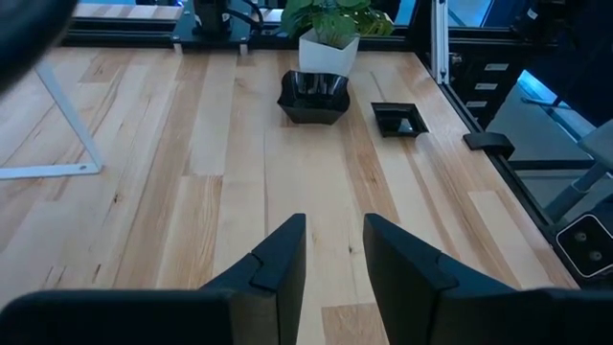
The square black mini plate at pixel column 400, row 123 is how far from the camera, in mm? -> 410
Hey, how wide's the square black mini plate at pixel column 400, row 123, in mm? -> 59
